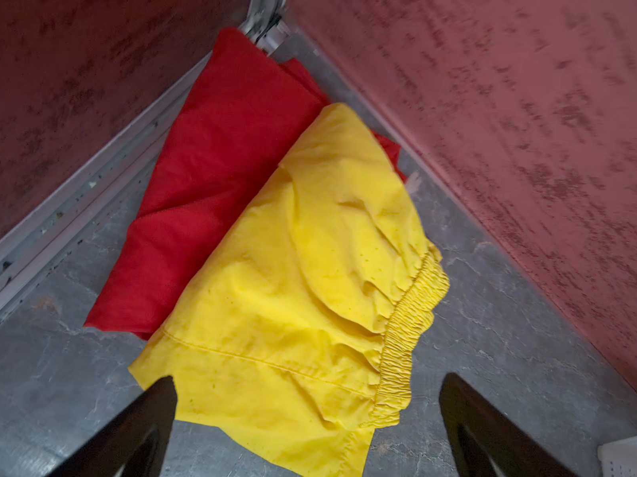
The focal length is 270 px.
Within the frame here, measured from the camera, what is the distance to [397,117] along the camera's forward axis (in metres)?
0.43

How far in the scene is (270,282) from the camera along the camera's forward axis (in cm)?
22.4

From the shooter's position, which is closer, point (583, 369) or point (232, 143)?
point (232, 143)

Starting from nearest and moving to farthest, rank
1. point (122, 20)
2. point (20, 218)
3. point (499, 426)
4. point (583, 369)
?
point (499, 426) → point (122, 20) → point (20, 218) → point (583, 369)

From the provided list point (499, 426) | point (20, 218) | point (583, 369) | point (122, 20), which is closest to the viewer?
point (499, 426)

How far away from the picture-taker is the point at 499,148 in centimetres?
37.7

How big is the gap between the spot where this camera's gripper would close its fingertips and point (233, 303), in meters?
0.14

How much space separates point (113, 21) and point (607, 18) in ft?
1.35

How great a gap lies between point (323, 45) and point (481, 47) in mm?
206

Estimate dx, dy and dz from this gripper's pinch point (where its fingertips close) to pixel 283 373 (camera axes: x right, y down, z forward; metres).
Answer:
(-0.026, 0.061, 0.141)

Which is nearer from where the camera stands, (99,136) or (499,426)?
(499,426)

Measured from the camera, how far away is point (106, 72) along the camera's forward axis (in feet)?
0.75

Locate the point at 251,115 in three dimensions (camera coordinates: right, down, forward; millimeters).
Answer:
(-68, -116, 268)

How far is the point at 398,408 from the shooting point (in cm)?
29.5

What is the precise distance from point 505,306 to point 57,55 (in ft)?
2.03

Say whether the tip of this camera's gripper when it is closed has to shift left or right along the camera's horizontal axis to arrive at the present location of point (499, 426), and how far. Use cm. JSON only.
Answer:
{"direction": "right", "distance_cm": 5.1}

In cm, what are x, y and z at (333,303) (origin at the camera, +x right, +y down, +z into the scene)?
(1.4, 5.9, 26.2)

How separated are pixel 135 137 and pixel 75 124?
0.07 m

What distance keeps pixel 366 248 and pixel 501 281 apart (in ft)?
1.09

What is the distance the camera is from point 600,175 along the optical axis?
13.23 inches

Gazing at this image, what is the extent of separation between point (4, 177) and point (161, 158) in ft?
0.38

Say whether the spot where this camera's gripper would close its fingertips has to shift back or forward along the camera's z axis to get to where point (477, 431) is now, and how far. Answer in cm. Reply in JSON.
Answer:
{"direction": "back", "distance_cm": 1.8}

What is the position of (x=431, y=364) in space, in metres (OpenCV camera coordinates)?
(0.159, 0.166, 0.386)

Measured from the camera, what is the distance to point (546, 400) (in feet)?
1.57

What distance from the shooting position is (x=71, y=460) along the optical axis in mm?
60

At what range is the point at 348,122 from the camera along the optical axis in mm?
279

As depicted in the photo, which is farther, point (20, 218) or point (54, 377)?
point (20, 218)
